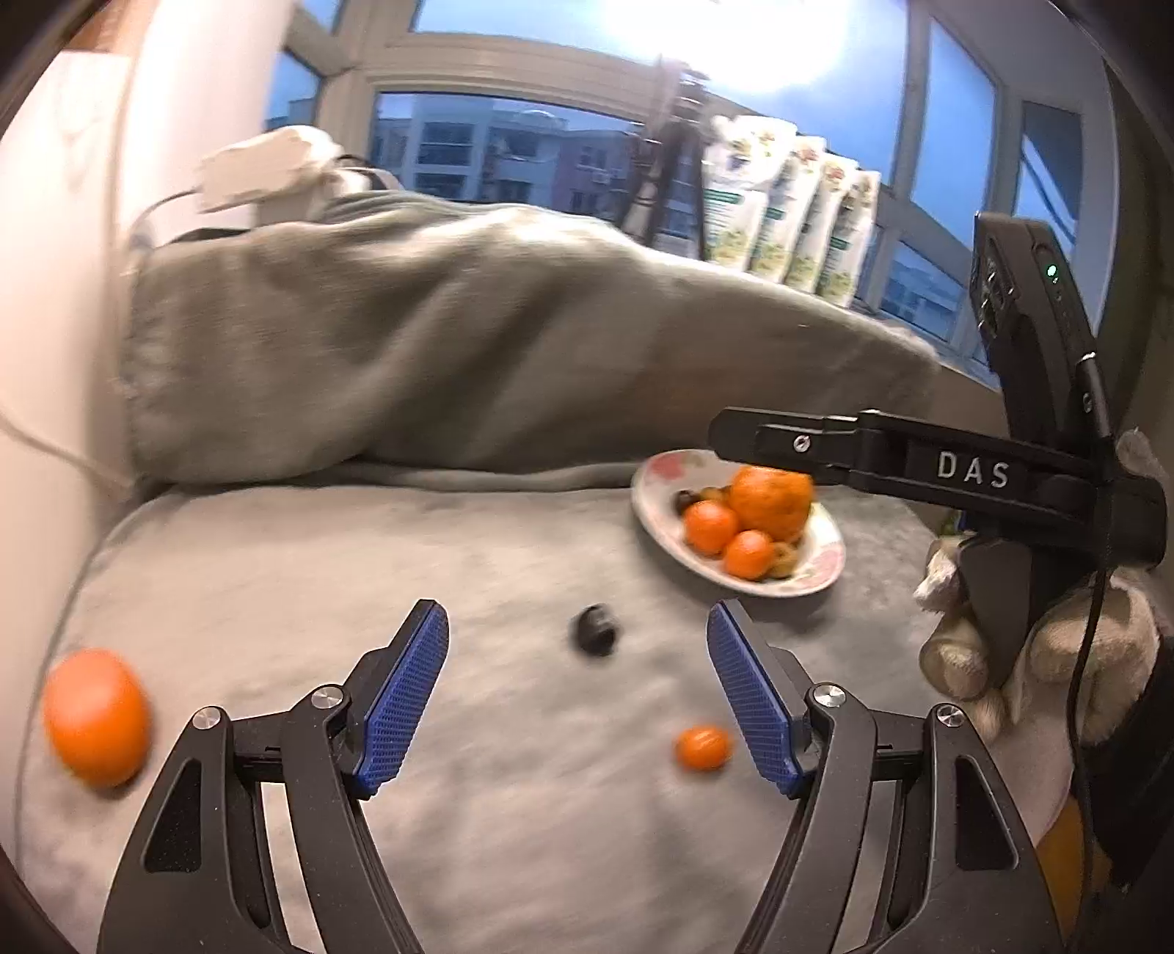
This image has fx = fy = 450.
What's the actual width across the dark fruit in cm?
It's about 2.9 centimetres across.
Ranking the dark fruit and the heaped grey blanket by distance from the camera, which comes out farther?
The heaped grey blanket is further.
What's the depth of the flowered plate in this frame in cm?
That's 30.0 centimetres.
